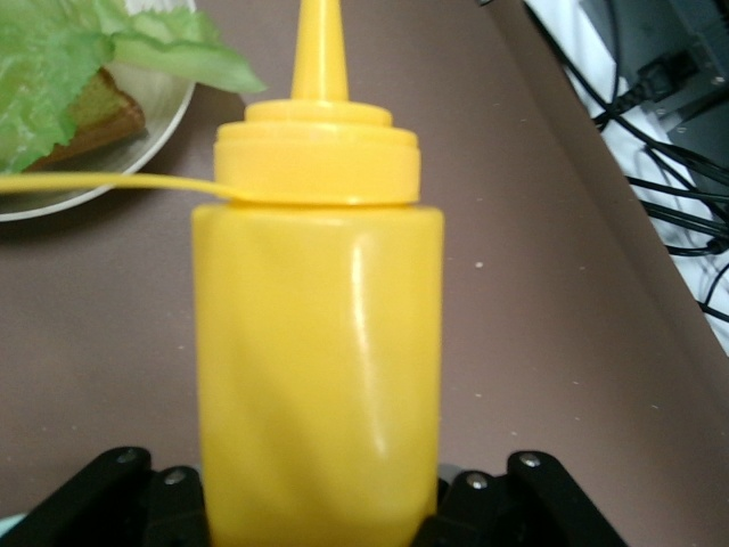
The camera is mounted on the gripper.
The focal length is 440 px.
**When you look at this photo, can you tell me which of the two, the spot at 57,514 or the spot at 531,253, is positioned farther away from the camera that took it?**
The spot at 531,253, by depth.

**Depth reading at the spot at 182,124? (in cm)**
Estimated at 25.5 centimetres.

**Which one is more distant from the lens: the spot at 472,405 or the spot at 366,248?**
The spot at 472,405 is farther.

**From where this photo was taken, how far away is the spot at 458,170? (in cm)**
About 30.3 centimetres.

